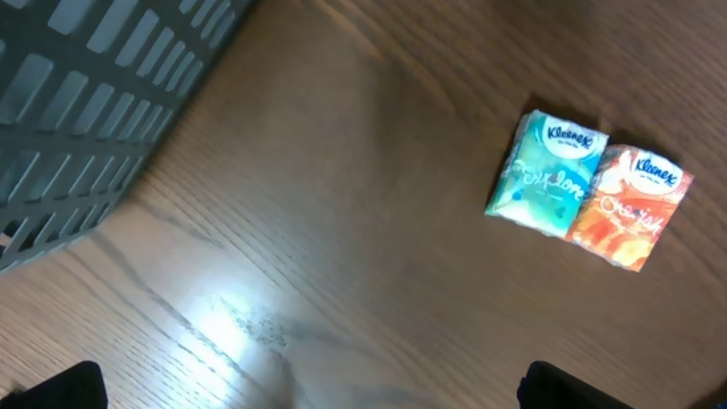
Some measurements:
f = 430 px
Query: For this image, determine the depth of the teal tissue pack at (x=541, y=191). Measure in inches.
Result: roughly 11.2 in
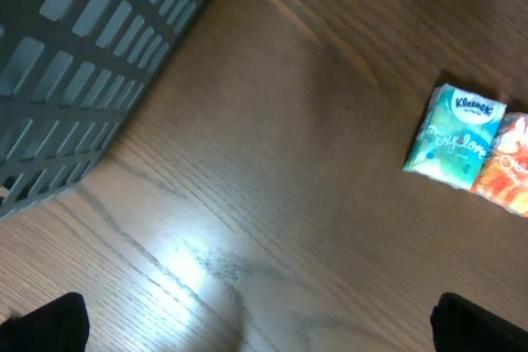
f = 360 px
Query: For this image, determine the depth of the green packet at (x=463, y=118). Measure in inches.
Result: roughly 11.1 in
